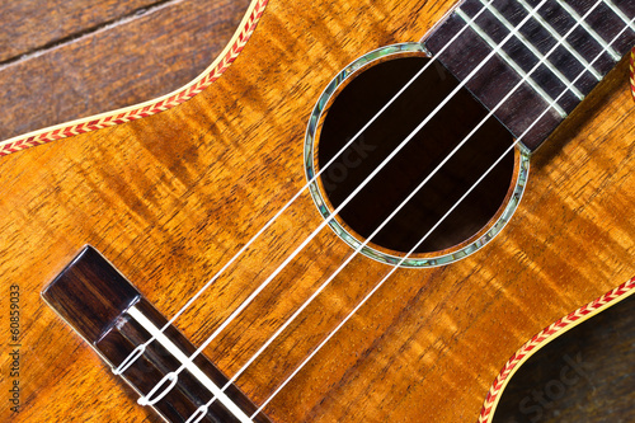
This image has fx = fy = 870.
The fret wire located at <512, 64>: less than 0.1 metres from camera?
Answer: no
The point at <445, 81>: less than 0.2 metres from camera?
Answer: no
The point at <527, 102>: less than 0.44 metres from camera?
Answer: yes
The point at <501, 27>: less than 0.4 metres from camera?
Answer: yes
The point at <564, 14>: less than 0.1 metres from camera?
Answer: no
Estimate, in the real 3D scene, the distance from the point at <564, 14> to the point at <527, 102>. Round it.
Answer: 3 centimetres
